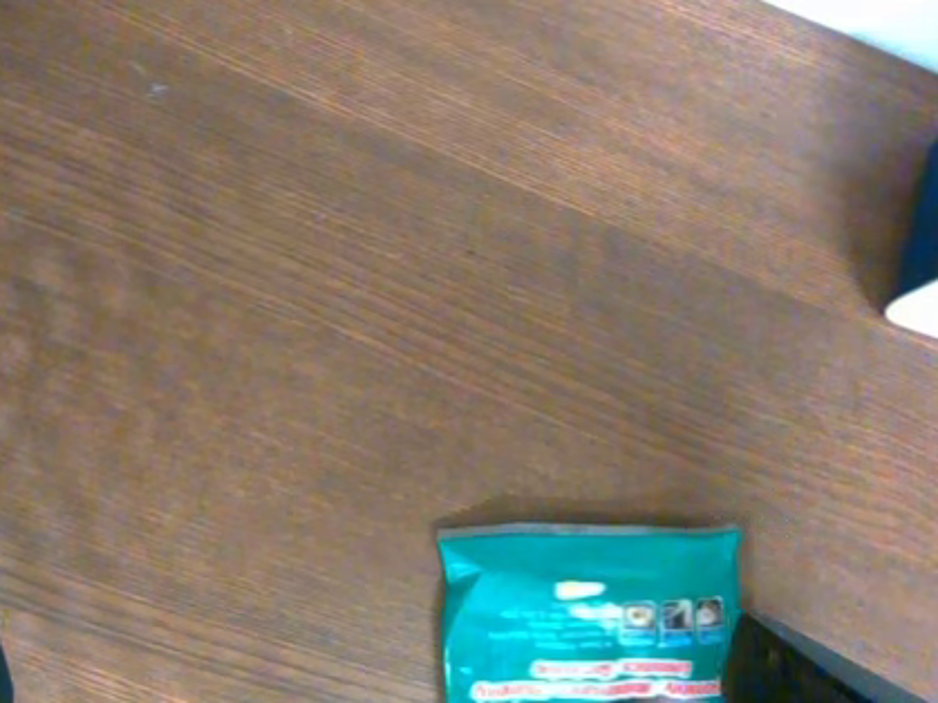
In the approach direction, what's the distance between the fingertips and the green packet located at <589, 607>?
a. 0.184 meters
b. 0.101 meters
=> a.
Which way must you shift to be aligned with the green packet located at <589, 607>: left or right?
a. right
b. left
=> a.
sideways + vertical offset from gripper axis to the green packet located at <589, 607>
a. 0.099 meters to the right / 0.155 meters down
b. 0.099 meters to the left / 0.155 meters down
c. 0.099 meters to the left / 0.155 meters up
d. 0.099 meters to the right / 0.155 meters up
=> a.
